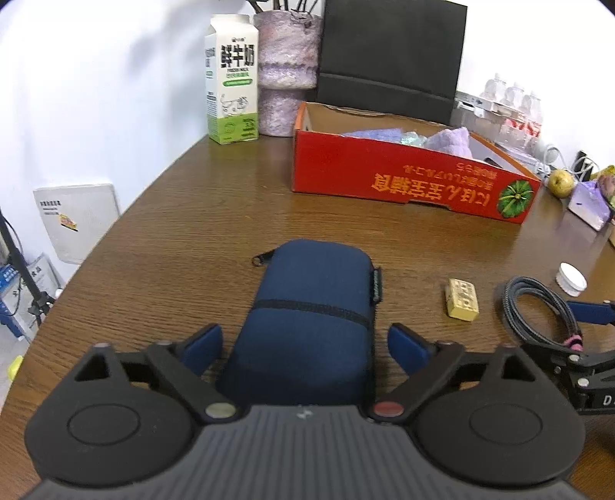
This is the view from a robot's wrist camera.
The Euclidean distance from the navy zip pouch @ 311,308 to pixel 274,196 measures 19.0 centimetres.
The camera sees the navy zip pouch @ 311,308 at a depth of 14.6 centimetres.
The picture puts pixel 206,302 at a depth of 18.4 centimetres.
